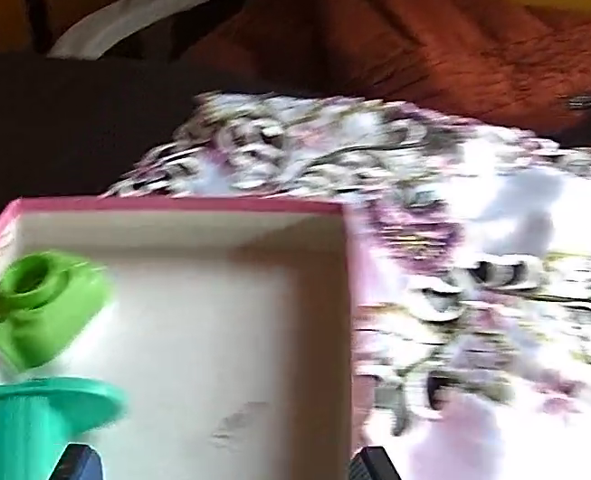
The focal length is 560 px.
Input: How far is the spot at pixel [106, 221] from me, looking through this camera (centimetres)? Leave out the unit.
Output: 28.6
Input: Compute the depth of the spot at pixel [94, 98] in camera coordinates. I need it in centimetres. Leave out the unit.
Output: 44.9
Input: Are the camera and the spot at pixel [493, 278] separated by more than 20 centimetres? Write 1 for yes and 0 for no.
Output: 1
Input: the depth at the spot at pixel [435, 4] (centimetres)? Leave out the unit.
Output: 69.5
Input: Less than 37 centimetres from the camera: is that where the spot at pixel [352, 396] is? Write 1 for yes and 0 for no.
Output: 1
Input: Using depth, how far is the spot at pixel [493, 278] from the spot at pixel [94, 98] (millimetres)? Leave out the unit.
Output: 352
